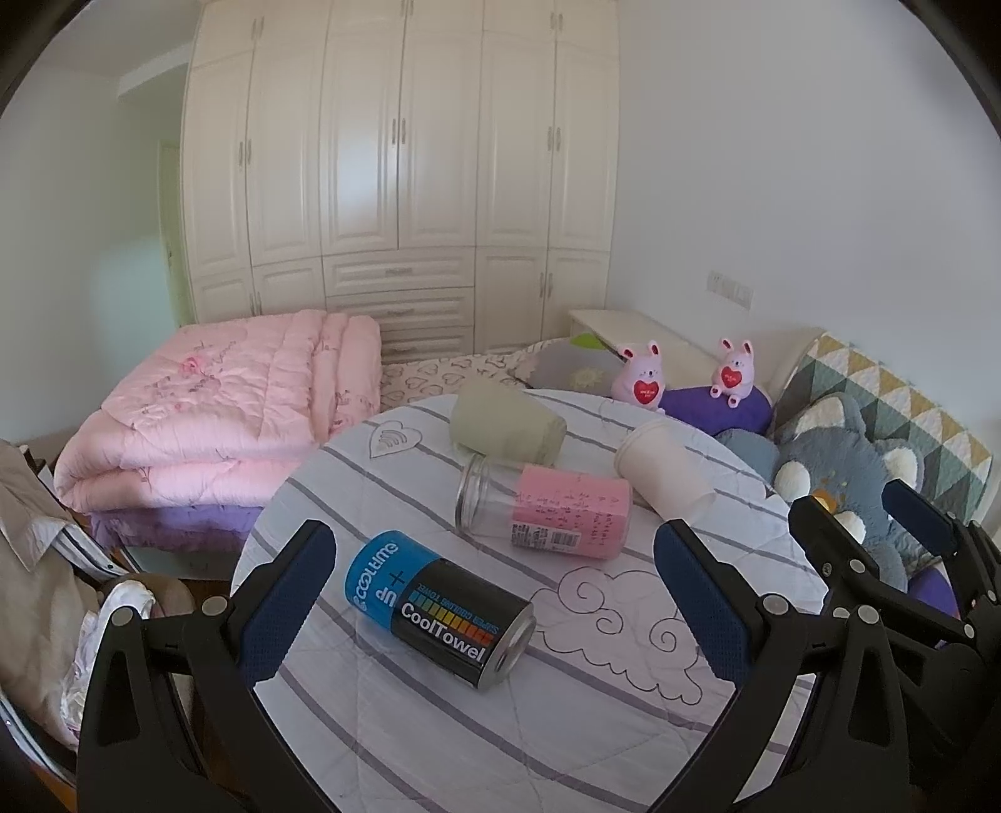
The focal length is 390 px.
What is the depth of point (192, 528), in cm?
73.6
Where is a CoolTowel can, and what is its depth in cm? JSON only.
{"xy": [474, 628], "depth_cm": 18.5}
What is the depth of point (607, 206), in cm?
189.7
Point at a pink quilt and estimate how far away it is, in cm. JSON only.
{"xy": [231, 404], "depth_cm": 79.0}
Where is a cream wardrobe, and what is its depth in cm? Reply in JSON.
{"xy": [411, 165], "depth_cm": 159.2}
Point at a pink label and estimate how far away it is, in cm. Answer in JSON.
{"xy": [592, 506], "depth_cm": 27.3}
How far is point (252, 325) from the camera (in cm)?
127.3
